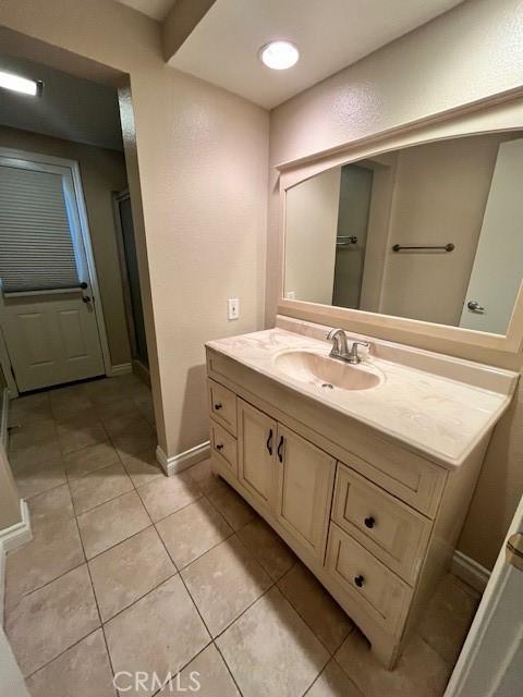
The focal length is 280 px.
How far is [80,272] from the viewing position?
271cm

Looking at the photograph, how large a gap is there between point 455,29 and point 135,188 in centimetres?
131

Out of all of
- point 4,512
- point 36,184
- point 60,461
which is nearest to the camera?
point 4,512

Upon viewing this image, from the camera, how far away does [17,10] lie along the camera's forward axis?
3.14 ft

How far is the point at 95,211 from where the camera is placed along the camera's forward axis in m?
2.64

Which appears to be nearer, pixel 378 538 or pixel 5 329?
pixel 378 538

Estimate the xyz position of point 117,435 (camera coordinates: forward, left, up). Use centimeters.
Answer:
(212, 108, -65)

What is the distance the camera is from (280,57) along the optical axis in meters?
1.16

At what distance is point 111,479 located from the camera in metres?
1.71

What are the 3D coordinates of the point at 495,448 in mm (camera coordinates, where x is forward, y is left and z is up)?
(1045, -857, -366)

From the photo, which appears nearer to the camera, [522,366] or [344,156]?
[522,366]

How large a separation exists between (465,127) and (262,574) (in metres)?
1.85

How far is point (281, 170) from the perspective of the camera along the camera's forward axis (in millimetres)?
1606

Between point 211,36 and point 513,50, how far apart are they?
3.28 ft

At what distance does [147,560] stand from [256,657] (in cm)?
58

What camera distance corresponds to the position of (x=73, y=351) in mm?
2840

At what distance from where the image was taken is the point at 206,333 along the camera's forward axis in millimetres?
1688

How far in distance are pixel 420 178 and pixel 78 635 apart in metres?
2.11

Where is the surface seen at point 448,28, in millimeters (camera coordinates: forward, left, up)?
(929, -609, 1042)

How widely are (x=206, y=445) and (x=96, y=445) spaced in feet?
2.66

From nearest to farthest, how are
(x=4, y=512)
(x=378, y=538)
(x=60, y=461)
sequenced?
(x=378, y=538) → (x=4, y=512) → (x=60, y=461)

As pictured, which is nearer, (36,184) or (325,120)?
(325,120)

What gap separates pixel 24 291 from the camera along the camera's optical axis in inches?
97.2
